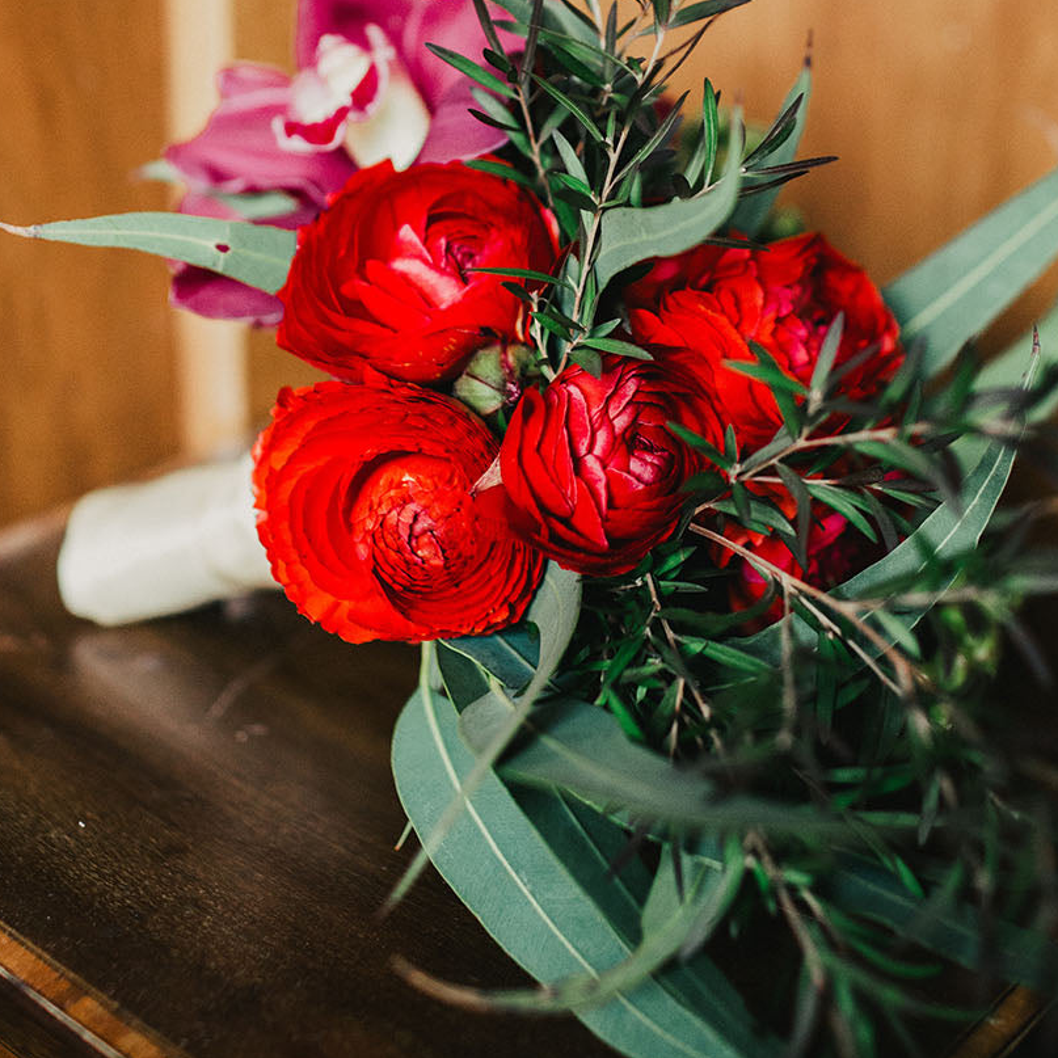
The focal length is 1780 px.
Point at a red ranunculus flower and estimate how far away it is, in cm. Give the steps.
Pixel: (387, 514)
Edge pixels: (277, 407), (510, 624)
Span in the image = sqrt((510 - 277)^2 + (624 - 407)^2) = 318 px
True span: about 6.7 cm
Depth = focal length * true span / span in the image = 1780 * 6.7 / 318 = 37.5 cm
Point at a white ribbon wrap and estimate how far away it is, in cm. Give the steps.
Pixel: (163, 546)
Edge pixels: (58, 581), (253, 514)
Span in the image = sqrt((253 - 58)^2 + (581 - 514)^2) = 206 px
True span: about 5.6 cm
Depth = focal length * true span / span in the image = 1780 * 5.6 / 206 = 48.4 cm
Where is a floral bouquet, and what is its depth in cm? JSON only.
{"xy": [656, 475], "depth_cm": 36.1}
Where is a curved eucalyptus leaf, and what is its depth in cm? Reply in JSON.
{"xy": [565, 906], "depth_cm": 35.7}
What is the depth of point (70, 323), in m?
0.588
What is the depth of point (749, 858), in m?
0.346
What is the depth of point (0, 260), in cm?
56.1
